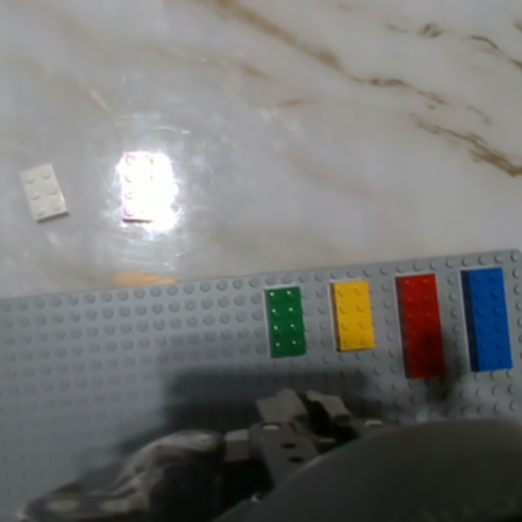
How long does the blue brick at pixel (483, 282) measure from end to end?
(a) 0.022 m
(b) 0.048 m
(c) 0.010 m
b
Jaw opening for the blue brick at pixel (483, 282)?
0.019 m
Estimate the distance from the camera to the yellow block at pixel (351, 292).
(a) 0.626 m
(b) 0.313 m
b
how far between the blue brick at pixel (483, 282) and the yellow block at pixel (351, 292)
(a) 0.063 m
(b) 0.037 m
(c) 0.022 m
a
